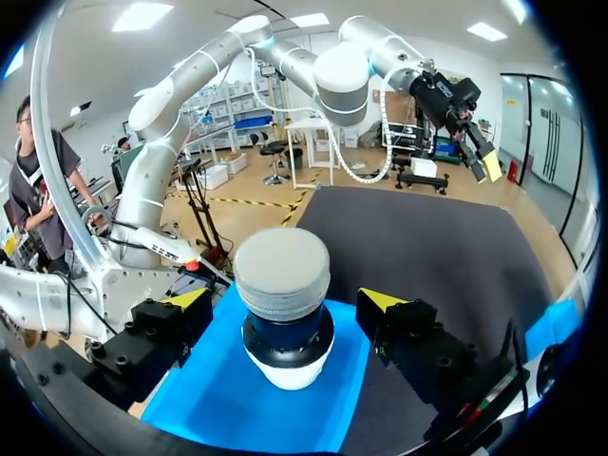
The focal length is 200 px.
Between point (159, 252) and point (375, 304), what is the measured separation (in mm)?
429

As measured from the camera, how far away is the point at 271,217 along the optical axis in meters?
1.856

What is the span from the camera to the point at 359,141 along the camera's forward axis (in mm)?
3523

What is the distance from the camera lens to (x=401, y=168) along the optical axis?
2.040 meters

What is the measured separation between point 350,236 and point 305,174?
2328 mm

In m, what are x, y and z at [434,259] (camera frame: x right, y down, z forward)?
(0.267, 0.071, 0.307)

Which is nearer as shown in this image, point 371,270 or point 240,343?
point 240,343

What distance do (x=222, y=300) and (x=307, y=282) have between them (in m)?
0.184

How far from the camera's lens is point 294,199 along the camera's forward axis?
2081 mm

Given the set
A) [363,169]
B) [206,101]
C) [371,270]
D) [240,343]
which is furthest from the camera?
[206,101]

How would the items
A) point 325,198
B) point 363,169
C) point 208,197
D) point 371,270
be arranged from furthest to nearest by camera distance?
point 363,169, point 208,197, point 325,198, point 371,270

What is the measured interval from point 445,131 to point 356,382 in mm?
4220

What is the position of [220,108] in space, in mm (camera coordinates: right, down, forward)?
(-1635, -2584, 3834)

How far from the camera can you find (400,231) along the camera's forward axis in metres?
0.386

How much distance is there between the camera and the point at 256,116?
3864 millimetres

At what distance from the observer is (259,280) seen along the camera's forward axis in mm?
64

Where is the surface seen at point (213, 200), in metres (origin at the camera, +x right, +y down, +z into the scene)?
(-0.961, -0.260, 2.290)

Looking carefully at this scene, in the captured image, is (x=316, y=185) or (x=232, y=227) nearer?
(x=232, y=227)

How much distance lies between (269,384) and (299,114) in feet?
13.924

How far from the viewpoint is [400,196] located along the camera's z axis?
50.0cm

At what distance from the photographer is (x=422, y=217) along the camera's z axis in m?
0.415

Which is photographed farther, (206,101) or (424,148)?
(206,101)

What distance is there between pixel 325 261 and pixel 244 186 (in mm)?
2567
